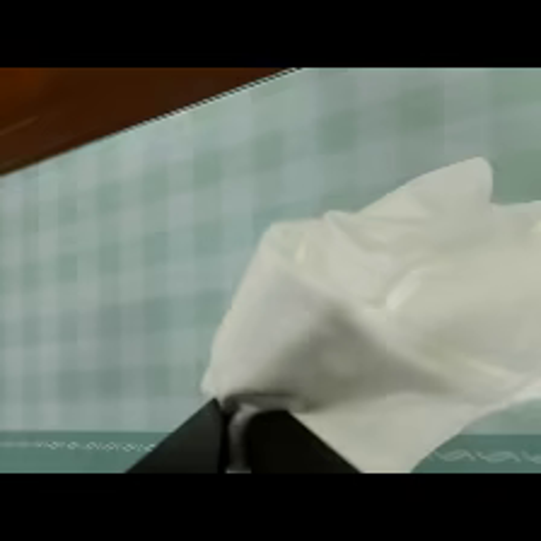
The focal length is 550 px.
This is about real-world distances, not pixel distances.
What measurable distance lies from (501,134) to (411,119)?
0.08m

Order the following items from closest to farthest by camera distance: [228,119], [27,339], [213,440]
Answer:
1. [213,440]
2. [228,119]
3. [27,339]

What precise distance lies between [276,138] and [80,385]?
400 millimetres

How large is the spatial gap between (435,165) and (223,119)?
247 mm

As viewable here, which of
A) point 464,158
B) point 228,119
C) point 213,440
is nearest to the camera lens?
point 213,440

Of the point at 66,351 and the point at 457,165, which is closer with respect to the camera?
the point at 457,165

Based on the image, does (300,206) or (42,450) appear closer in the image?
(300,206)

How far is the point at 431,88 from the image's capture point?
1.652 feet

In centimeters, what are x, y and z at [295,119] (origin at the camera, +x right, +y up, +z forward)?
(6.3, 19.0, 57.7)

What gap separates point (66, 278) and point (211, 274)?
0.24 metres

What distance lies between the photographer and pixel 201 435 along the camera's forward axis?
153 millimetres

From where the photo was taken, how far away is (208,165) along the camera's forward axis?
634 mm

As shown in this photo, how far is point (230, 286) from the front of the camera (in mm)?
609

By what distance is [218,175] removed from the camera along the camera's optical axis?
627 mm

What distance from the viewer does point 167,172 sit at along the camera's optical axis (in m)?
0.67

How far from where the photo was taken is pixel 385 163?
52.3 cm

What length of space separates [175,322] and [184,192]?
154 millimetres

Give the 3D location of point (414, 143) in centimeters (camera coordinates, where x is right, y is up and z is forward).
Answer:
(16.5, 14.5, 50.9)

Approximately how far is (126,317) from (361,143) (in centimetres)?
34.5

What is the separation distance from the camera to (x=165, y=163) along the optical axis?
2.199ft

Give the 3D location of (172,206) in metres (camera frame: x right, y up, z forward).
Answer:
(-0.074, 0.113, 0.660)

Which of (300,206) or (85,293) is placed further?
(85,293)

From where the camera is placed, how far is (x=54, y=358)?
2.485 feet
